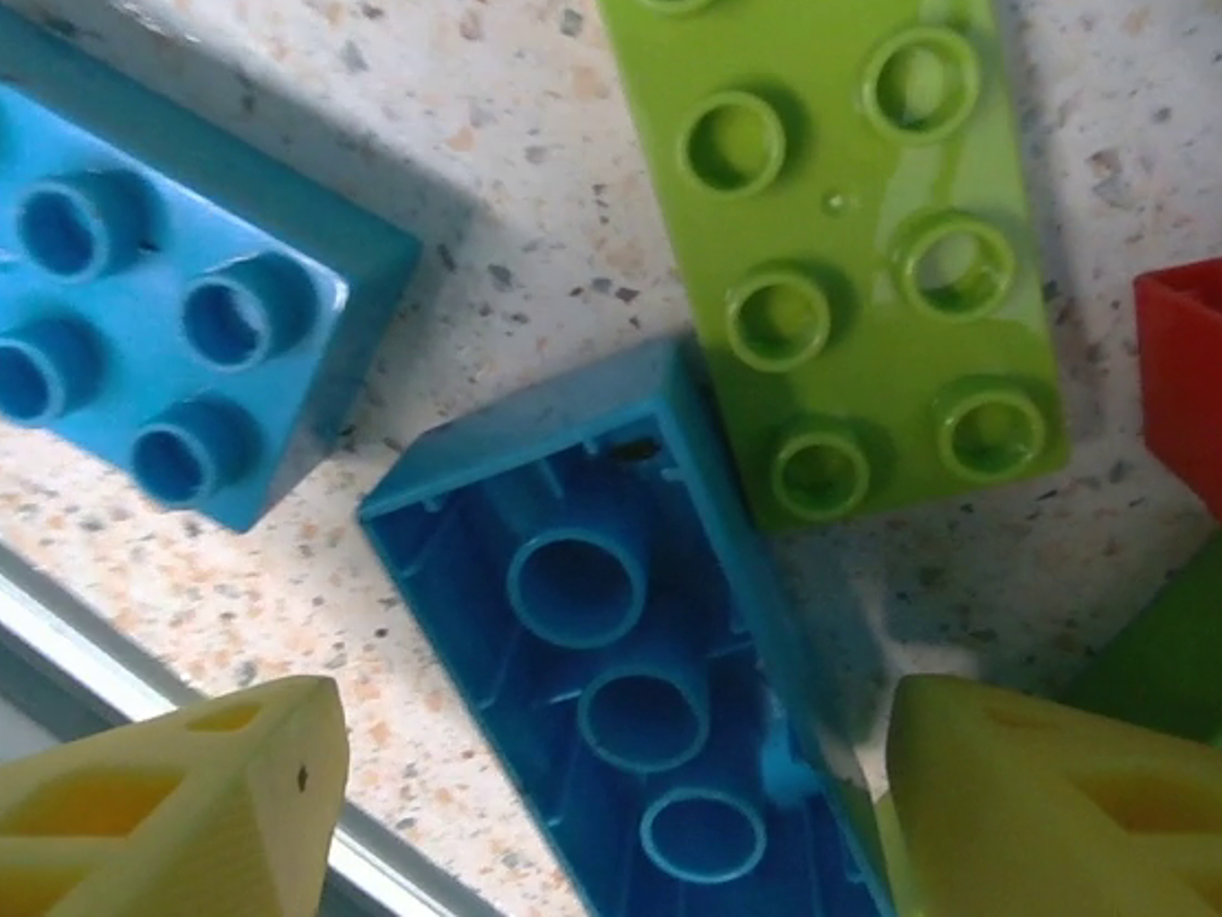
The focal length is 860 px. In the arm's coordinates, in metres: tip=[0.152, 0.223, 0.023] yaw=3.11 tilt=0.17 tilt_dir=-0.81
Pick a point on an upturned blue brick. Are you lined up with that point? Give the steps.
Upturned blue brick: at (634, 678)
Going straight down, the gripper lands at: (616, 717)
Offset right in the image: about 0.002 m
Offset up in the image: about 0.002 m
Image right, in the arm's axes = (cos(yaw), sin(yaw)) = (cos(3.11), sin(3.11)) = (-1.000, 0.032)
Image up, in the arm's axes = (-sin(yaw), cos(yaw)) = (-0.032, -1.000)
Move = offset right * image right + offset up * image up = 0.002 * (-1.000, 0.032) + 0.002 * (-0.032, -1.000) = (-0.002, -0.002) m
New position = tip + move = (0.152, 0.223) + (-0.002, -0.002) = (0.150, 0.221) m
Length of the move = sqrt((-0.002)^2 + (-0.002)^2) = 0.003 m
Lined up (within 0.02 m)? 0.003 < 0.02, so yes
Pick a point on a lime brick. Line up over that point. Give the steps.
Lime brick: at (842, 192)
Going straight down, the gripper lands at: (616, 717)
Offset right in the image: about 0.020 m
Offset up in the image: about 0.056 m
Image right, in the arm's axes = (cos(yaw), sin(yaw)) = (cos(3.11), sin(3.11)) = (-1.000, 0.032)
Image up, in the arm's axes = (-sin(yaw), cos(yaw)) = (-0.032, -1.000)
Move = offset right * image right + offset up * image up = 0.020 * (-1.000, 0.032) + 0.056 * (-0.032, -1.000) = (-0.022, -0.055) m
New position = tip + move = (0.152, 0.223) + (-0.022, -0.055) = (0.130, 0.168) m
Length of the move = sqrt((-0.022)^2 + (-0.055)^2) = 0.059 m
Already lined up (within 0.02 m)? 0.059 >= 0.02, so no
